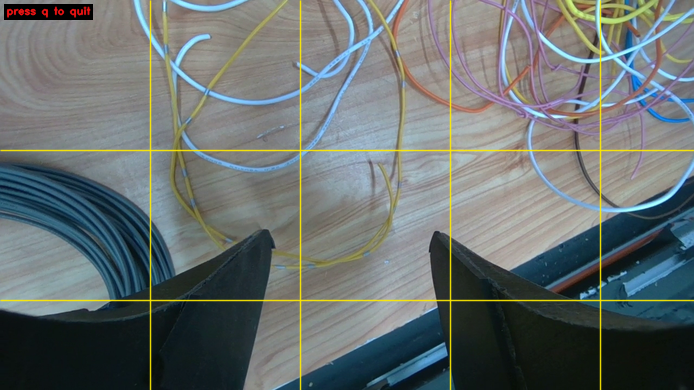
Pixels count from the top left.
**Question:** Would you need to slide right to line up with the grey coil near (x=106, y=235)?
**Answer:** No

